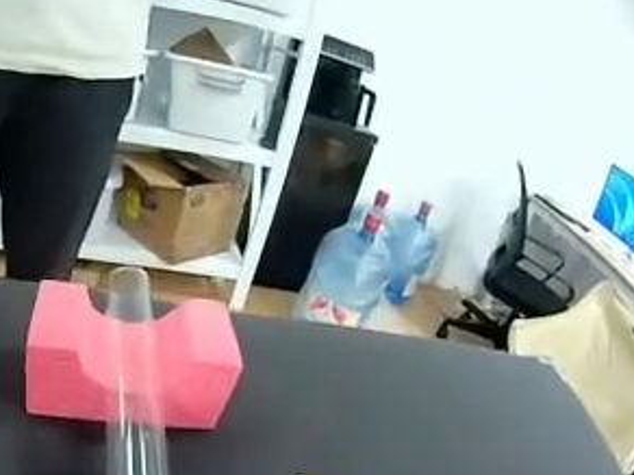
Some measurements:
Is the point at <420, 92> more than 3 m from where the picture was taken? No
How much distance separates the camera from the point at <461, 259>? 2.41 m
Taking the point at <189, 404> as the closer one, how much farther is the point at <14, 20>? 0.29 m
Estimate, in the real 3D scene, the distance from the point at <348, 250> to the point at <461, 259>. 1.16 m
Any idea how far the point at <350, 263> is from the point at <365, 289>? 0.10 m
Give me the range from the camera to the point at <365, 289>. 1.48 m
please estimate depth for the point at <350, 263> 1.46 m
Distance from the point at <14, 20> to the point at <189, 404>? 0.56 m
